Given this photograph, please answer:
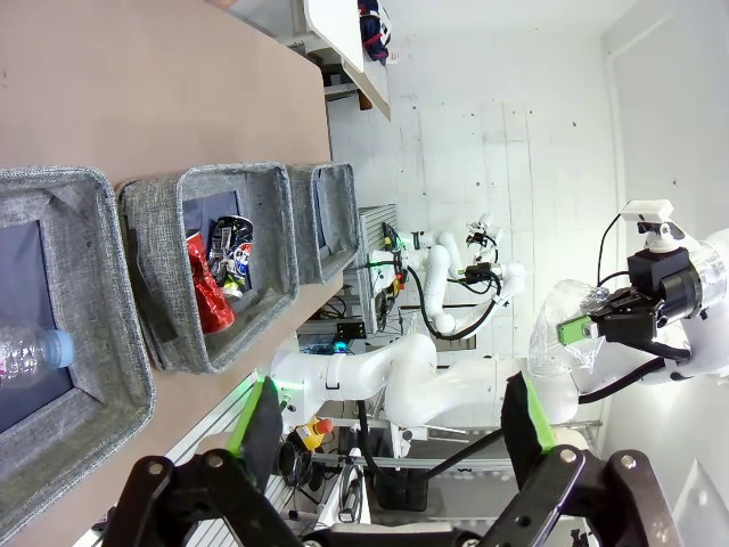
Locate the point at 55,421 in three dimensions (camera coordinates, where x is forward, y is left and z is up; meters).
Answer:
(0.274, 0.278, -0.124)

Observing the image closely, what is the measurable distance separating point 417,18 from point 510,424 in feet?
11.946

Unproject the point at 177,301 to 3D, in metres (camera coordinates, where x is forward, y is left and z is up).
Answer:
(0.380, 0.192, -0.021)

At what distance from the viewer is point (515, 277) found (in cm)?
190.5

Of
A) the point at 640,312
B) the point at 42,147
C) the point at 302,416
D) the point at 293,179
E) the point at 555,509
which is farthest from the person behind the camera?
the point at 302,416

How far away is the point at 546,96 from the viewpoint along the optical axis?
3.071m

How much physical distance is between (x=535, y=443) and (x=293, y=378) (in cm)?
89.6

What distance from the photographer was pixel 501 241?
3463 millimetres

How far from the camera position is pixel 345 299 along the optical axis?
90.22 inches

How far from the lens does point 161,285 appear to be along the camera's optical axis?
1.233 feet

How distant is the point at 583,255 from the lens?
3302 mm

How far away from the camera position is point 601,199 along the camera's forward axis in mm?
3148

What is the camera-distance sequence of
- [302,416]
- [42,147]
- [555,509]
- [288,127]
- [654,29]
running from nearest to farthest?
[555,509]
[42,147]
[288,127]
[302,416]
[654,29]

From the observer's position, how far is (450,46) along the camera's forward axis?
10.345 ft

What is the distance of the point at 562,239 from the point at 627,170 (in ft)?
2.779

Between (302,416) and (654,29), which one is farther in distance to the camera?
(654,29)

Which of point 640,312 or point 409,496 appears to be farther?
point 409,496

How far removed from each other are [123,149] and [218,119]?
0.211 metres

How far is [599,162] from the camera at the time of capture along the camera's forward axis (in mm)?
3081

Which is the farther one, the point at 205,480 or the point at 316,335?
the point at 316,335

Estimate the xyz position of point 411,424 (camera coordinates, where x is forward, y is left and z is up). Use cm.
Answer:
(84.1, -8.8, -30.6)

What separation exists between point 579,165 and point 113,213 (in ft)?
11.823

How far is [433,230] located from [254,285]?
3061 millimetres
